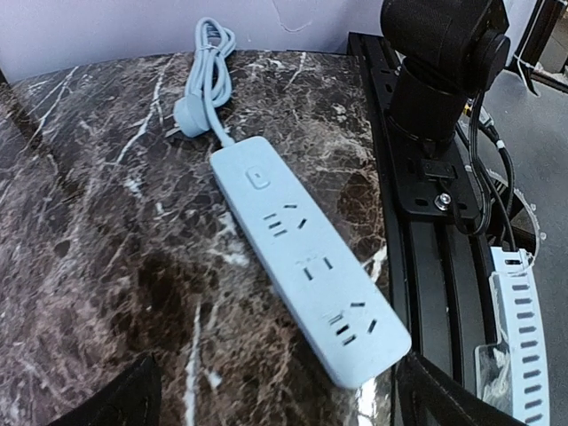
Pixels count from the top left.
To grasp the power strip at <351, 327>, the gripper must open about 45 mm.
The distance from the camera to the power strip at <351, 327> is 143 mm.
